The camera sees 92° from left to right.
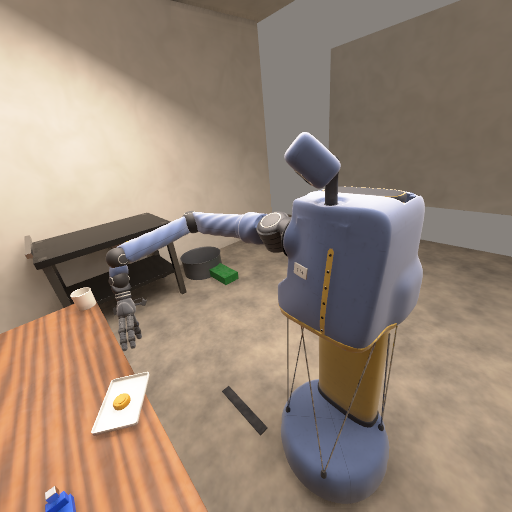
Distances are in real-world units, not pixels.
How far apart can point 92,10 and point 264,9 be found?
6.612 ft

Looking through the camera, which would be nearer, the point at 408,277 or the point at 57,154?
the point at 408,277

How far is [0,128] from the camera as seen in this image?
2133mm

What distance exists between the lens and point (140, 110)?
2.786 meters

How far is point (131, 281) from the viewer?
2622 millimetres

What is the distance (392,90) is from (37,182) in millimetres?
5657

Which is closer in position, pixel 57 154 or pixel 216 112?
pixel 57 154

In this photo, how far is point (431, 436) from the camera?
1.357 meters

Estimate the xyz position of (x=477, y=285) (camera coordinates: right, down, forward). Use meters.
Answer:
(2.239, 0.298, 2.489)

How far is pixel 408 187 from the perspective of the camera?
495.6cm

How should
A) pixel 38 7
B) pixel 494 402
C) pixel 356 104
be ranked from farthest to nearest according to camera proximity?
pixel 356 104, pixel 38 7, pixel 494 402

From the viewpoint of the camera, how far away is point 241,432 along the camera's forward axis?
147.8 cm

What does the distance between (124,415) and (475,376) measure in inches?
82.04

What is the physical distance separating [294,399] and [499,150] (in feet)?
16.308

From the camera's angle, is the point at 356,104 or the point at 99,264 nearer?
the point at 99,264

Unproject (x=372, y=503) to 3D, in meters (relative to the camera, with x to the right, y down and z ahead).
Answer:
(0.540, 1.148, 1.142)

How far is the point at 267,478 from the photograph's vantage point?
126.7 cm

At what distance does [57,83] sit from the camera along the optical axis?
7.517 ft

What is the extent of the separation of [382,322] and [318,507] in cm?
103.0

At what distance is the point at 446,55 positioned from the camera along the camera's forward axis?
12.770 feet

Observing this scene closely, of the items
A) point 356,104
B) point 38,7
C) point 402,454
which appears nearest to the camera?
point 402,454

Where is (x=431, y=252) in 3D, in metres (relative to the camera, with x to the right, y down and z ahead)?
(2.274, -0.045, 3.191)

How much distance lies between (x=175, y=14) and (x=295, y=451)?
4137 mm
